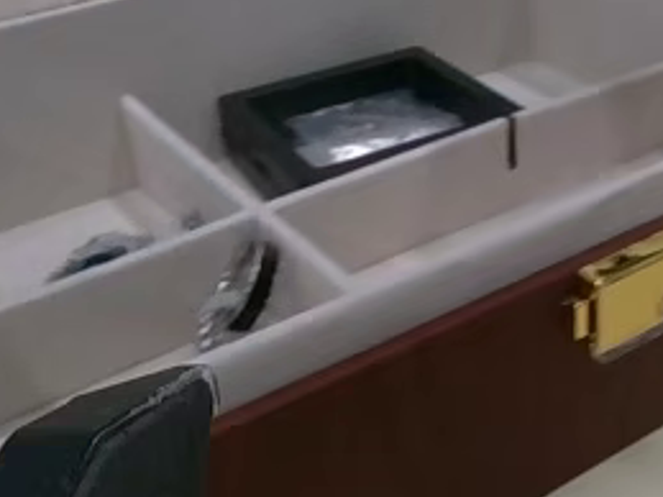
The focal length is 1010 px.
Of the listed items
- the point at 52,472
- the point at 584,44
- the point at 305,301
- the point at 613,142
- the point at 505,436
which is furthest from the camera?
the point at 584,44

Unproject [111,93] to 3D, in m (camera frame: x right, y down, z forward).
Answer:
(-0.058, -0.041, 0.286)

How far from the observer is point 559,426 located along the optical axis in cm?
17.9

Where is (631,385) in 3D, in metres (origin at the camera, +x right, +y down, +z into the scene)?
(0.057, 0.026, 0.185)

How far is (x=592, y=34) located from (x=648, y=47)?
0.083ft

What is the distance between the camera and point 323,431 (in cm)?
14.9

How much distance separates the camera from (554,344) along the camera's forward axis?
169 millimetres

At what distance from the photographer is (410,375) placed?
15.3 cm

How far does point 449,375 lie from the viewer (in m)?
0.16

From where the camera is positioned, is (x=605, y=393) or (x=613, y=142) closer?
(x=605, y=393)

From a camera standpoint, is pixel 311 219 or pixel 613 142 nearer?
pixel 311 219

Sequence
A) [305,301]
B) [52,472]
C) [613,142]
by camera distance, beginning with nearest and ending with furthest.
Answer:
[52,472] → [305,301] → [613,142]

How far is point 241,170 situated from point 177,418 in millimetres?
209

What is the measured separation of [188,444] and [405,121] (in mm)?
216

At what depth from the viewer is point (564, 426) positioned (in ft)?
0.59

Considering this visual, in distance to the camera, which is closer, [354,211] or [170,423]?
[170,423]

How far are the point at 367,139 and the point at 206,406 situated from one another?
7.90 inches

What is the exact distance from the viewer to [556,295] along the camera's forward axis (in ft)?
0.53

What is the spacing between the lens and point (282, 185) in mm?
271

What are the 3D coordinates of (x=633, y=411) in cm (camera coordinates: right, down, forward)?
(5.9, 3.2, 19.0)

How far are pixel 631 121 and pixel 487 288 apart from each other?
13.9cm

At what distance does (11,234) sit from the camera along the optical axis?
285 millimetres
